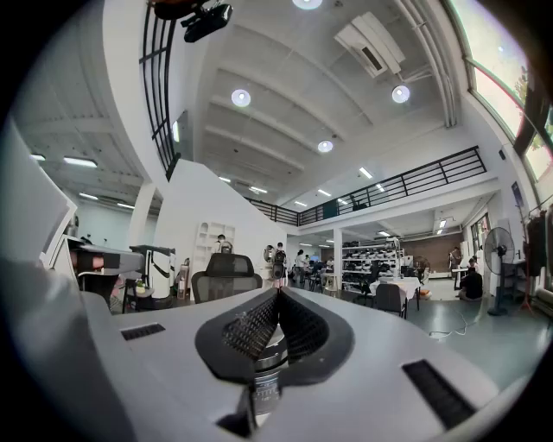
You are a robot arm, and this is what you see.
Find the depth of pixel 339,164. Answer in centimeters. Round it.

571 centimeters

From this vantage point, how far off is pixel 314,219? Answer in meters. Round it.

6.20 meters

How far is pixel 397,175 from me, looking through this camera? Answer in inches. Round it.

135 inches

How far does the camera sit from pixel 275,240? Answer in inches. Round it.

172 inches

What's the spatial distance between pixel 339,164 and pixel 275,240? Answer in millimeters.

4758 millimeters

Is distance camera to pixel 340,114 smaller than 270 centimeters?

no

